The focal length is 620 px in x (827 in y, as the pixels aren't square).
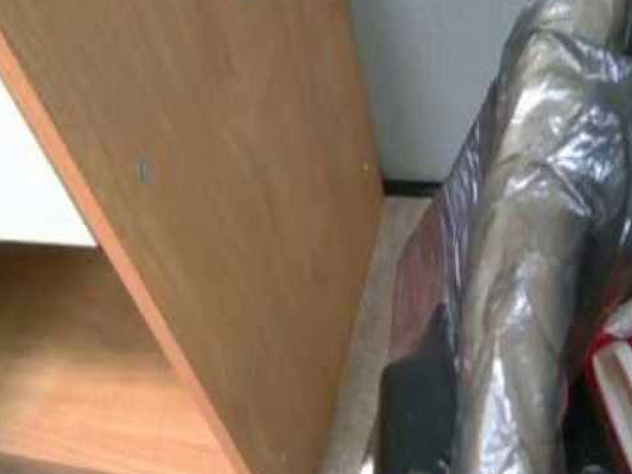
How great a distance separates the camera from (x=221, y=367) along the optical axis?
1.202 feet

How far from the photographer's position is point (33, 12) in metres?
0.257

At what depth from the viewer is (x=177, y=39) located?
33.9cm

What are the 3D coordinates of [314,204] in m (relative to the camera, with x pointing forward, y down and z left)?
(0.497, -0.019, -0.001)

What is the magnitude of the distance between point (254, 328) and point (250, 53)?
0.421 feet

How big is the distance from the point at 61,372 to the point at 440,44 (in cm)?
36.6

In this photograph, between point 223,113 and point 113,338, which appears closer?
point 223,113

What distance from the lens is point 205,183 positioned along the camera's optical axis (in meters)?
0.364

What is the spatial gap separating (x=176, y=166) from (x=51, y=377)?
24.7cm

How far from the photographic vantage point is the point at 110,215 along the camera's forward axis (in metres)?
0.293

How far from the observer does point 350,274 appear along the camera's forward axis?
0.571 m

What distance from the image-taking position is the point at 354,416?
521 mm

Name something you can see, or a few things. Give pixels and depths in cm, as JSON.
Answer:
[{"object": "wooden nightstand", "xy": [192, 176], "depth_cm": 35.2}]

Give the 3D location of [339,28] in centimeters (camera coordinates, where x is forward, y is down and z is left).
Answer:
(53.0, -12.8, -2.2)

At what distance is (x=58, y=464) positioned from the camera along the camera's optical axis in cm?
47.0

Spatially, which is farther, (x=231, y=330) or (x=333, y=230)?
(x=333, y=230)

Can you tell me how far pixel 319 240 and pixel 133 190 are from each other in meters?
0.220
